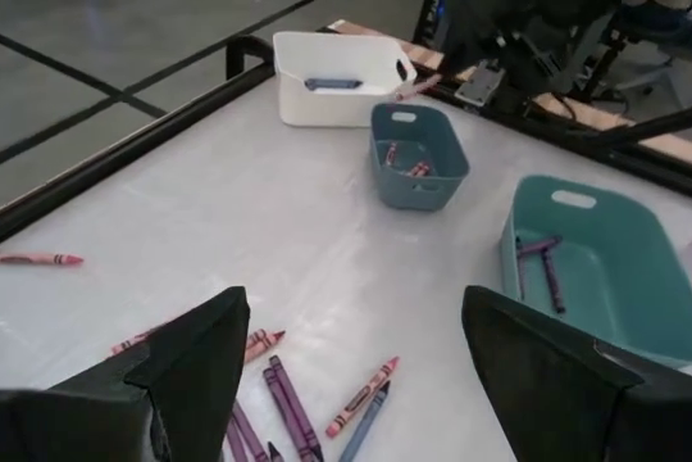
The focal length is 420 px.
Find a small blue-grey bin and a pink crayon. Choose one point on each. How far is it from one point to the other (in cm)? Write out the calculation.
Small blue-grey bin: at (409, 126), depth ≈ 59.5 cm
Pink crayon: at (363, 397), depth ≈ 34.5 cm
Offset in the image plane ≈ 30.5 cm
Depth offset = 59.5 - 34.5 = 25.0 cm
Distance = √(offset in the image plane² + depth offset²) = √(30.5² + 25.0²) = 39.4 cm
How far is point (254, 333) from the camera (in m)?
0.373
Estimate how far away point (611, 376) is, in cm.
6.1
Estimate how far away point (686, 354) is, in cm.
34.7
